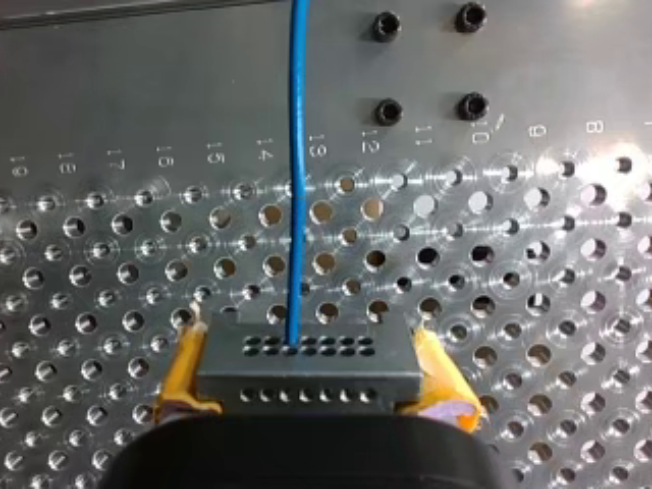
Estimate the true distance between the spot at pixel (x=522, y=151) and the spot at pixel (x=161, y=102).
A) 137 mm
B) 64 mm
C) 14 mm
D) 30 mm
Answer: A
Give me the depth of the spot at pixel (x=56, y=384).
A) 254 mm
B) 168 mm
C) 111 mm
Answer: A
How far away from the viewer does the spot at pixel (x=131, y=127) sit?
A) 2241 mm
B) 1061 mm
C) 238 mm
D) 502 mm
Answer: C
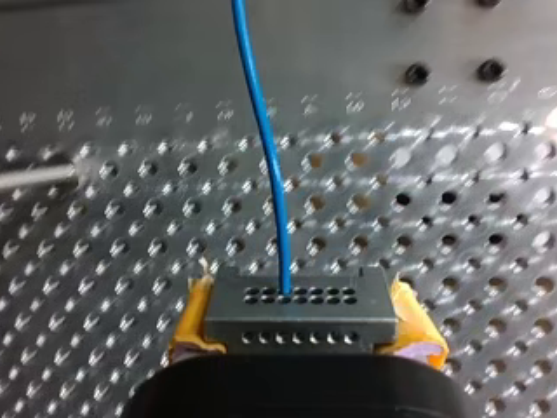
Estimate the true distance between the spot at pixel (x=460, y=107) and the spot at pixel (x=96, y=110).
A) 1641 mm
B) 168 mm
C) 768 mm
D) 359 mm
Answer: B
Give me the depth of the spot at pixel (x=495, y=296).
A) 236 mm
B) 130 mm
Answer: A
How far away from the viewer does the spot at pixel (x=209, y=223) sit?
A) 255 mm
B) 150 mm
C) 432 mm
Answer: A
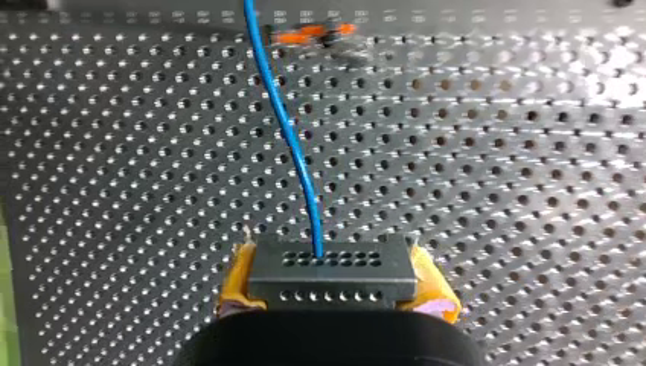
Estimate the true distance between the spot at pixel (x=89, y=349) and the spot at pixel (x=165, y=159).
A) 328 mm
B) 218 mm
Answer: B
Give me the depth of the spot at pixel (x=165, y=159).
A) 382 mm
B) 39 mm
C) 84 mm
D) 179 mm
Answer: A
How far away from the viewer does the spot at pixel (x=215, y=299) sit?
A) 194 mm
B) 406 mm
Answer: B
